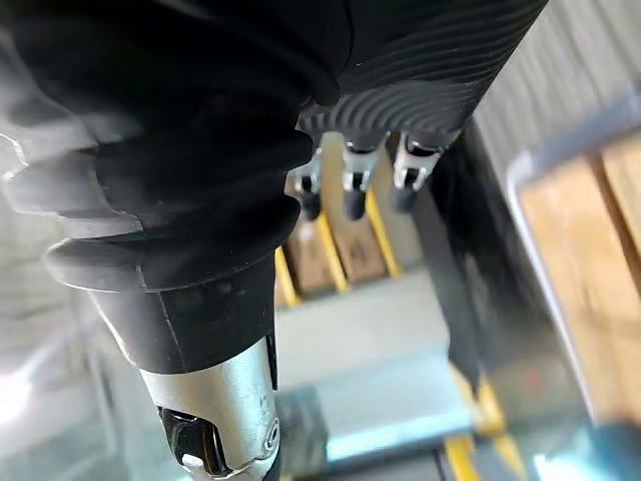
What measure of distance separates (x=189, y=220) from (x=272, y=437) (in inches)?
4.02

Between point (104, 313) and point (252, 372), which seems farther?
point (252, 372)

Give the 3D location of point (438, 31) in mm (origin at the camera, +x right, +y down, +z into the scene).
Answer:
(25, -45, 61)

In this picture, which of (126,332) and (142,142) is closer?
(142,142)

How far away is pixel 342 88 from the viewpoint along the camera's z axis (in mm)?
72

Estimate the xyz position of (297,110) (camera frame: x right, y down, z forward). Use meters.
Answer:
(-0.003, -0.029, 0.062)

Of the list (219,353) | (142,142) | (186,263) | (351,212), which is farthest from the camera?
(351,212)

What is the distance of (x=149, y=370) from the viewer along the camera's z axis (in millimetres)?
91

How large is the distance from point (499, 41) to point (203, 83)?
0.260 feet

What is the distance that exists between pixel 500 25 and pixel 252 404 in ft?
0.449

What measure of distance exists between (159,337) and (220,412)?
0.131 ft

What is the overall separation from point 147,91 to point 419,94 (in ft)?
0.232

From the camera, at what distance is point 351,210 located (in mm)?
209

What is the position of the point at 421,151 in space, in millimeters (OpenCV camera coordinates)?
(51, -48, 143)

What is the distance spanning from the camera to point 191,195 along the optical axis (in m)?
0.060

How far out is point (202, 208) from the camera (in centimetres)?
6.3

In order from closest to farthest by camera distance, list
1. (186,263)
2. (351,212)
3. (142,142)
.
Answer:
(142,142)
(186,263)
(351,212)

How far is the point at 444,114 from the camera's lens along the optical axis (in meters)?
0.104

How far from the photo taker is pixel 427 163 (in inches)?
6.22

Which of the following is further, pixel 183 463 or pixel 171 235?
pixel 183 463

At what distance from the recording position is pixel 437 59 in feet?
0.227

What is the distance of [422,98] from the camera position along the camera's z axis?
0.088m
